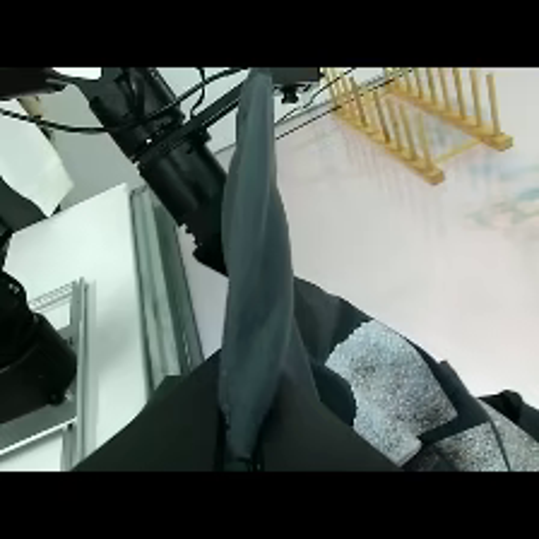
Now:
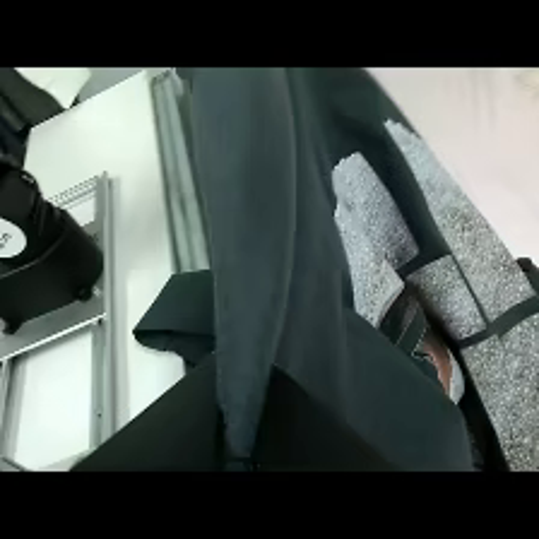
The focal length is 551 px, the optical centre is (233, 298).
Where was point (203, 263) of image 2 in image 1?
[174, 368]
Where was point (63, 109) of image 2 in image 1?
[45, 217]
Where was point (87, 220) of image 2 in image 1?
[63, 323]
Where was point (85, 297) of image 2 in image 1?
[57, 401]
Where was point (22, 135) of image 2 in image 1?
[2, 241]
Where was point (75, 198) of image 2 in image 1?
[53, 302]
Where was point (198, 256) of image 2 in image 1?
[169, 361]
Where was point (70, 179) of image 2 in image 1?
[49, 283]
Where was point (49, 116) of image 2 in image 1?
[30, 222]
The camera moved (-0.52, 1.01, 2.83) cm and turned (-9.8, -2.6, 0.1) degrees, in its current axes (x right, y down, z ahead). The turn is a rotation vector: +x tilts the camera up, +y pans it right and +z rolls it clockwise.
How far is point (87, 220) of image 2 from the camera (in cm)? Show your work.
Match in image 1: (63, 323)
Lens distortion: small
Without the rotation = (63, 323) rotated by (9.8, 2.6, -0.1) degrees = (89, 229)
Parallax in y = 229 − 220 = 9 px, too small to triangulate
Depth ≈ 82.8 cm
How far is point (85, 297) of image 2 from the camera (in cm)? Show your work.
Match in image 1: (57, 401)
Lens distortion: small
Without the rotation = (57, 401) rotated by (9.8, 2.6, -0.1) degrees = (87, 305)
Parallax in y = 305 − 297 = 8 px, too small to triangulate
Depth ≈ 67.2 cm
